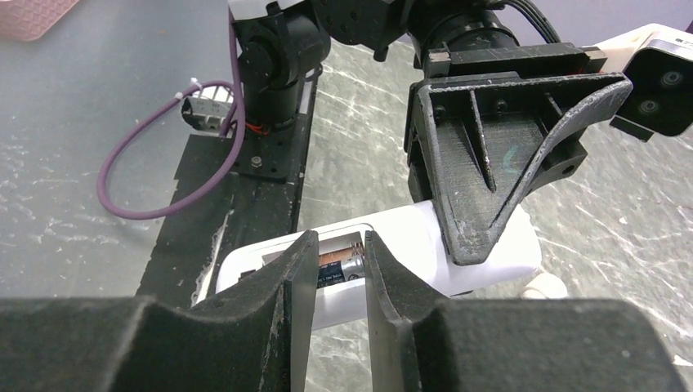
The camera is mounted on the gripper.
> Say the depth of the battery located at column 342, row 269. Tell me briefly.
About 151 mm.
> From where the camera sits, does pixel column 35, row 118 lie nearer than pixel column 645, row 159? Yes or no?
yes
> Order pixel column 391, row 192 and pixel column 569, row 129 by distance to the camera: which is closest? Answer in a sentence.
Pixel column 569, row 129 is nearer.
